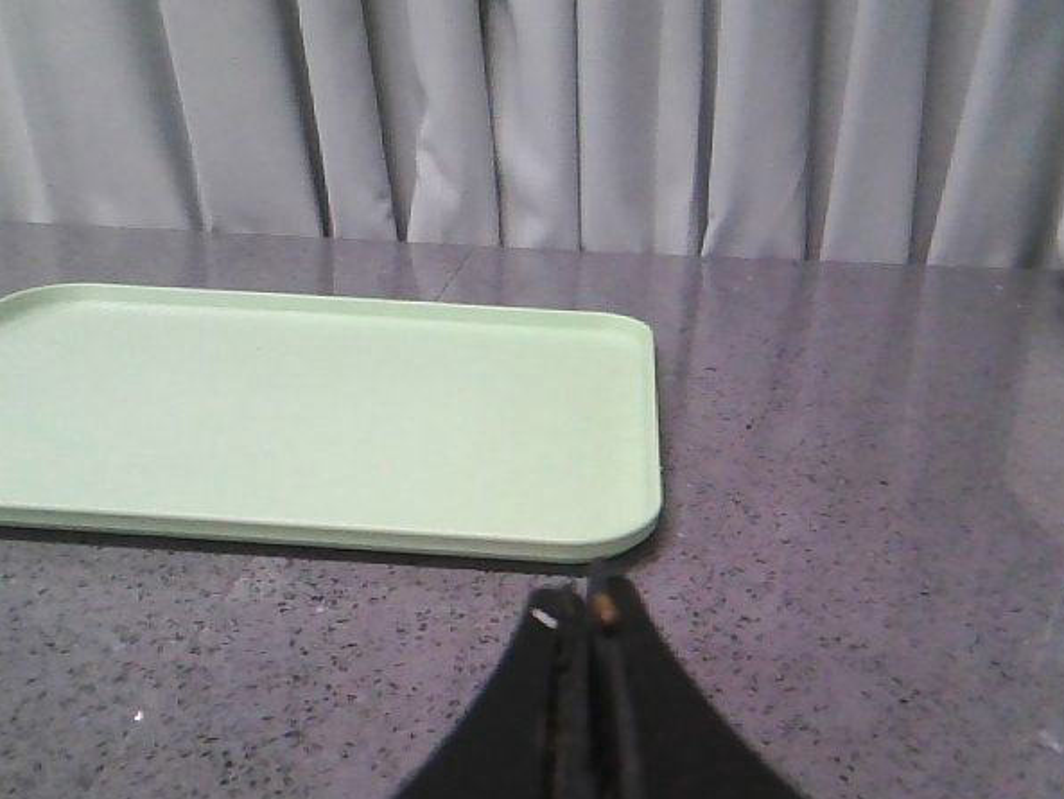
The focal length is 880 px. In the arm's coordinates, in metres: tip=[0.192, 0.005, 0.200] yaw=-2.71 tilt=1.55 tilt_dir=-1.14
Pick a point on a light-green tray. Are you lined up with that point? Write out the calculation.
Light-green tray: at (167, 412)
Spot straight below the gripper: below the picture
Gap right in the picture ≈ -0.185 m
Gap up in the picture ≈ 0.276 m
Picture right, in the arm's axes = (cos(yaw), sin(yaw)) = (cos(-2.71), sin(-2.71)) = (-0.908, -0.418)
Picture up, in the arm's axes = (-sin(yaw), cos(yaw)) = (0.418, -0.908)
Move = gap right × picture right + gap up × picture up = -0.185 × (-0.908, -0.418) + 0.276 × (0.418, -0.908) = (0.283, -0.173) m
Goal = tip + move = (0.192, 0.005) + (0.283, -0.173) = (0.475, -0.168) m
Distance to move = √(0.283² + (-0.173)²) = 0.332 m
Lined up (within 0.02 m)? 0.332 ≥ 0.02, so no
